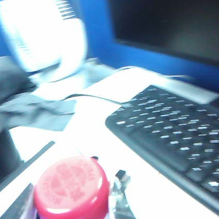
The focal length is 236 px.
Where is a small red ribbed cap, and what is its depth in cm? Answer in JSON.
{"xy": [71, 188], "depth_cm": 9.2}
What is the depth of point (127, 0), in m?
0.416
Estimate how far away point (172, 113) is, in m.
0.430
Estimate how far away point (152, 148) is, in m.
0.385
